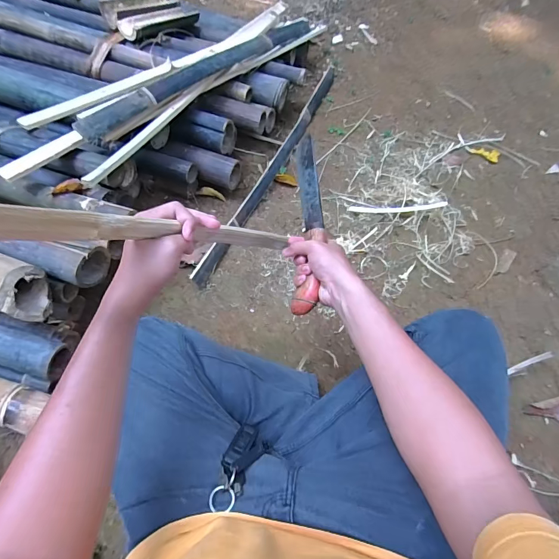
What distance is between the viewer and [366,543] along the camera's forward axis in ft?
1.383

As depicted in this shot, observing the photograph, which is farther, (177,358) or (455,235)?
(455,235)

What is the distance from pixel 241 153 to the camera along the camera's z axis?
109.4cm

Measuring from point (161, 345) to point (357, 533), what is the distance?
39.5cm

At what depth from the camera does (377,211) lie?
1.008m

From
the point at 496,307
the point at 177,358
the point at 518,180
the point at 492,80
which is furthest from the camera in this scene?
the point at 492,80

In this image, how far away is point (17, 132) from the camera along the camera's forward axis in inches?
32.39

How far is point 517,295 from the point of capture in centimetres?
89.5

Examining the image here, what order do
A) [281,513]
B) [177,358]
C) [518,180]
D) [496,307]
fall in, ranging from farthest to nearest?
[518,180], [496,307], [177,358], [281,513]

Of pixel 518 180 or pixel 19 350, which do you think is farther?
pixel 518 180

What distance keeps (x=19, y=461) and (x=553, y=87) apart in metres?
1.693

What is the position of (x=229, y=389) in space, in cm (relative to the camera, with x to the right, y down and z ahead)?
(-8.8, 19.2, 64.8)

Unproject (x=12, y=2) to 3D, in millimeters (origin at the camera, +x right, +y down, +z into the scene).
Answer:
(-874, -907, 1217)

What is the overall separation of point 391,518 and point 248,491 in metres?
0.175

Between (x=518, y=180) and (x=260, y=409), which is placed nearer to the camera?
(x=260, y=409)

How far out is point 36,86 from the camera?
92.7cm

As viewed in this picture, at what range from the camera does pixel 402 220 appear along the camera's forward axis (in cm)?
99.8

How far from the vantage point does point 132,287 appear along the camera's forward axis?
387 mm

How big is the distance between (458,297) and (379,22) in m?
1.238

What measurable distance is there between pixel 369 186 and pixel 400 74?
0.579m

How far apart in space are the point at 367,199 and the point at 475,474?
81.6 cm

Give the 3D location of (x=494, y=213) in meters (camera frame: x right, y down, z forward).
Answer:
(0.586, -0.180, 1.014)

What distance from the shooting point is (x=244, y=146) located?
113.6 centimetres
